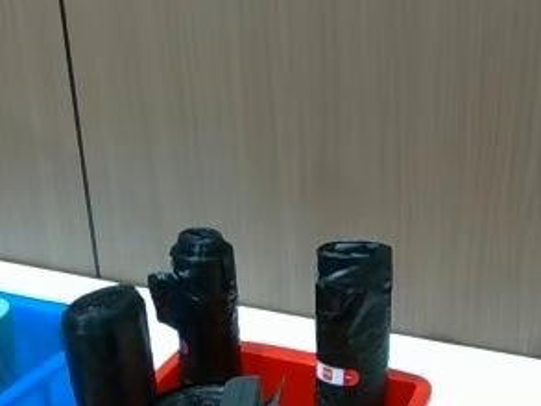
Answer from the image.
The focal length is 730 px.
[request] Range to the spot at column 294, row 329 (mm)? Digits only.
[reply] 674
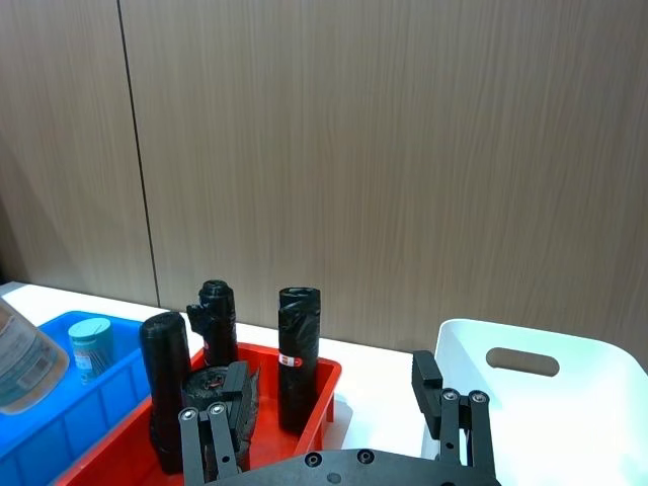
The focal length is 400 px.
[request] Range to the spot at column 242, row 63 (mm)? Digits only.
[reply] 561
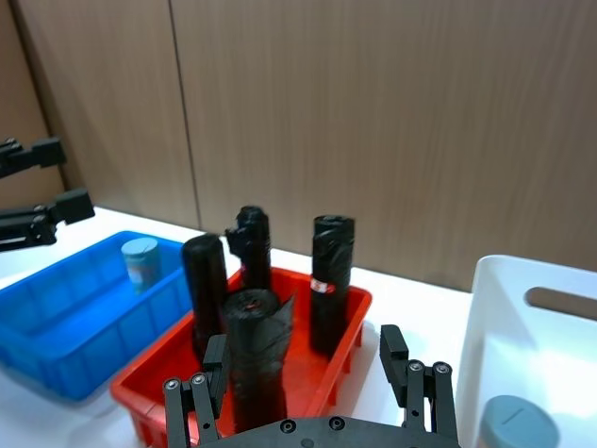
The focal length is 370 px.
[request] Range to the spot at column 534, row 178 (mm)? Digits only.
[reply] 462
